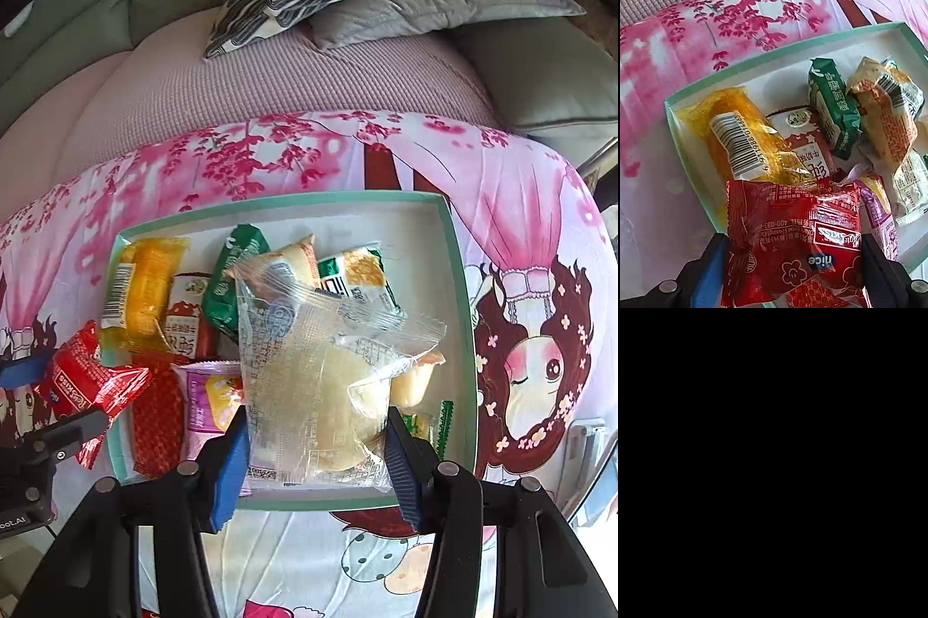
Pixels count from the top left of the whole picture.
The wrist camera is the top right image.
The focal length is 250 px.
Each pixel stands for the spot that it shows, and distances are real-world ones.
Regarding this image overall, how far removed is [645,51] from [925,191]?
317 millimetres

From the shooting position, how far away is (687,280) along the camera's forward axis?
0.07 metres

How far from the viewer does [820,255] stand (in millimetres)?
88

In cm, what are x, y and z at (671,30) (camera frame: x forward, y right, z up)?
(23.0, -11.2, 13.6)

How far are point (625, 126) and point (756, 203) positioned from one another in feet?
0.57

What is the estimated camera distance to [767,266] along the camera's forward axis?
0.09m

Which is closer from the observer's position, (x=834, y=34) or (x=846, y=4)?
(x=834, y=34)

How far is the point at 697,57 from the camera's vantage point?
227 mm

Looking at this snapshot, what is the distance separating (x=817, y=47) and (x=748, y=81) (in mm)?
79

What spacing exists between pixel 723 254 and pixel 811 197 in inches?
1.69

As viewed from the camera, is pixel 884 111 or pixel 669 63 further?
pixel 669 63

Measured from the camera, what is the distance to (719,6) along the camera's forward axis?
0.24 m

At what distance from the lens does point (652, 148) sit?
0.20 metres

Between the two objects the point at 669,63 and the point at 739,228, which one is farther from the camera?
the point at 669,63

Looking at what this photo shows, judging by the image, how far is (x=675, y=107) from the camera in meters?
0.19

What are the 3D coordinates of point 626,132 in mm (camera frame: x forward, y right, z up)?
(202, -138, 22)

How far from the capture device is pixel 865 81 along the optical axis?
177 mm
